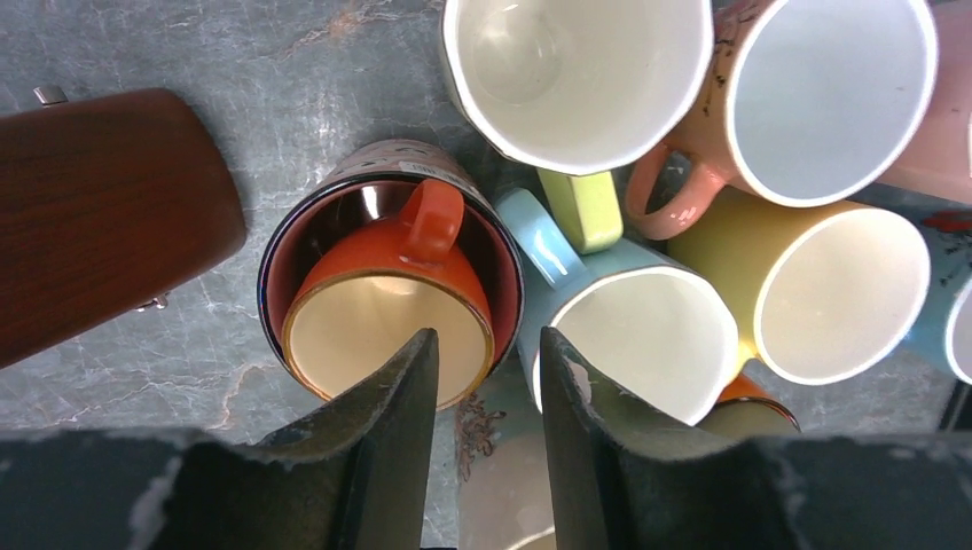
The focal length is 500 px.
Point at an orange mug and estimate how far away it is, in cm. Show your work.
Position in the image: (393, 285)
Edges: (285, 329), (479, 283)
Span in the image = √((479 − 285)² + (329 − 283)²) = 199 px
Physical span ≈ 6.0 cm
Distance = focal length × physical span / span in the image = 500 × 6.0 / 199 = 15.1 cm
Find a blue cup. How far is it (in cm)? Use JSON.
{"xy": [636, 309], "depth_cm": 19.4}
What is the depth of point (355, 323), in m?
0.16
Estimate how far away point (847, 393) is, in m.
0.36
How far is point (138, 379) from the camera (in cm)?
28.0
